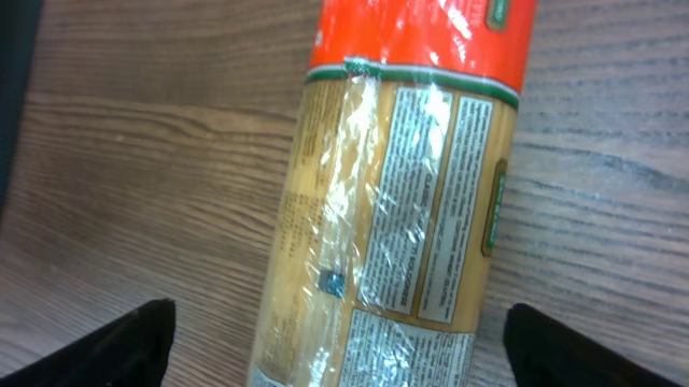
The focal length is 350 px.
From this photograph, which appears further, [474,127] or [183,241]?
[183,241]

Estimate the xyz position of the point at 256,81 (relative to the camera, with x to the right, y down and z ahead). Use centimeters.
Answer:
(-4.5, -5.9, 18.5)

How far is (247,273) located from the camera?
17.8cm

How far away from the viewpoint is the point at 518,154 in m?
0.14

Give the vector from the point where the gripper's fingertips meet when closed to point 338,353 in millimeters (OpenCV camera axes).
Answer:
(-1, 22, 28)

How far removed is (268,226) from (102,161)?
13.3cm

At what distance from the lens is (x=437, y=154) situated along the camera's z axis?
11.5 centimetres

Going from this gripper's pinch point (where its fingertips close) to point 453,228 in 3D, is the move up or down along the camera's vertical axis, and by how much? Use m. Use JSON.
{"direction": "up", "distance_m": 0.023}

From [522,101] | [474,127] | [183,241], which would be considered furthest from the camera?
[183,241]

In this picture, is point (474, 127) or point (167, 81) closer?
point (474, 127)

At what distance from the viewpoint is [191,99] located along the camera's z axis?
20.1 centimetres

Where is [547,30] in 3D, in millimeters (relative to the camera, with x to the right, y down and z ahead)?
(81, -64, 136)

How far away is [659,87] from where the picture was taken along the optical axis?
0.12 m

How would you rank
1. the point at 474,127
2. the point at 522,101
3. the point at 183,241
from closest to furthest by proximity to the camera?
the point at 474,127 < the point at 522,101 < the point at 183,241

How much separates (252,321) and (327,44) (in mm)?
134

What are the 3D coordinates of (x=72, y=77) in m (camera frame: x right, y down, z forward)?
(-0.189, -0.080, 0.243)

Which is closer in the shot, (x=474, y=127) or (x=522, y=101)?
(x=474, y=127)

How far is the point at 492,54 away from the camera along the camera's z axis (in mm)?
114

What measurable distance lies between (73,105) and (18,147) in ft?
0.21

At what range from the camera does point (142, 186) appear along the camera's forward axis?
0.21m

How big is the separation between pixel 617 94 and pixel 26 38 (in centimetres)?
36.8

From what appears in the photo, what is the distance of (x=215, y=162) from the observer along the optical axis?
0.19 meters

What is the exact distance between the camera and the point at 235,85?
0.19m

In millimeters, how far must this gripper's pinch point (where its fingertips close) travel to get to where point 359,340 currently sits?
31

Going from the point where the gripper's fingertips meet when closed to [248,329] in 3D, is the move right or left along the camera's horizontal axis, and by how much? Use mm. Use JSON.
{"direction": "left", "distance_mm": 47}

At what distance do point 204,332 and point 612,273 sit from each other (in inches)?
7.31
